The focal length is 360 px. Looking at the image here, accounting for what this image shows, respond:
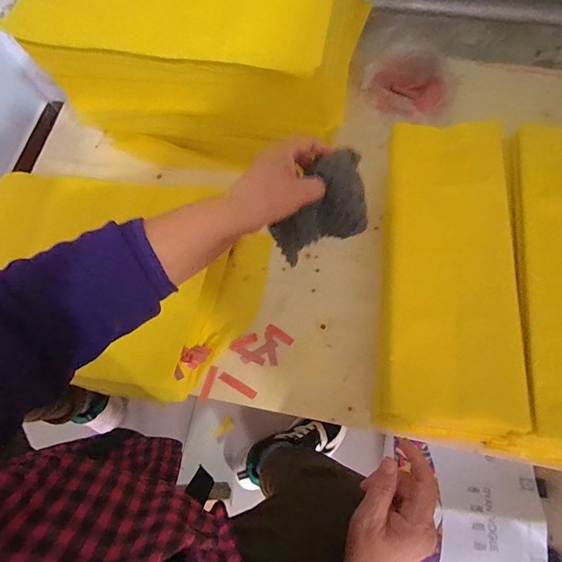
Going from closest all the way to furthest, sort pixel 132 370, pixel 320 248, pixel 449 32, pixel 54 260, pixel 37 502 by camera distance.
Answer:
pixel 37 502 → pixel 54 260 → pixel 132 370 → pixel 320 248 → pixel 449 32

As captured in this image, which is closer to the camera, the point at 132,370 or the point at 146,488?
the point at 146,488

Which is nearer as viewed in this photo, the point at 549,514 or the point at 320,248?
the point at 320,248

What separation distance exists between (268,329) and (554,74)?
2.219 ft

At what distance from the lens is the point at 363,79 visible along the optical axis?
555 mm

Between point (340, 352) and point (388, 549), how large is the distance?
0.703 feet

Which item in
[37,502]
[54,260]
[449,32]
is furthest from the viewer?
[449,32]

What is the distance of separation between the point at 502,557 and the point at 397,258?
604mm

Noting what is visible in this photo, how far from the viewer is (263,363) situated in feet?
1.541

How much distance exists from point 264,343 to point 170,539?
0.266 m

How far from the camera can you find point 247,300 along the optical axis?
506 millimetres

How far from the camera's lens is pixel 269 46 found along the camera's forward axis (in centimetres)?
38.1

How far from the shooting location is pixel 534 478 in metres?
0.651

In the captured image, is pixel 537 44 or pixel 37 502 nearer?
pixel 37 502

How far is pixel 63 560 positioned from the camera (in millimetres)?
210

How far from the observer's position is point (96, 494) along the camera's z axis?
266 mm

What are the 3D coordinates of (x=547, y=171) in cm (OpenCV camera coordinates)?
(30.5, -12.5, 41.0)

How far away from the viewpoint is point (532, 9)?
1.917 feet

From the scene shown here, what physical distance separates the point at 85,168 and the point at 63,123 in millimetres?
98

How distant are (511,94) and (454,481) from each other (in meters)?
0.688

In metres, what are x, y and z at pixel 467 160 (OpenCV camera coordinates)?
(0.227, -0.147, 0.436)

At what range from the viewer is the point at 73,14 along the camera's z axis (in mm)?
391

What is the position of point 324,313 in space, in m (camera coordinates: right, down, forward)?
(0.060, 0.045, 0.487)
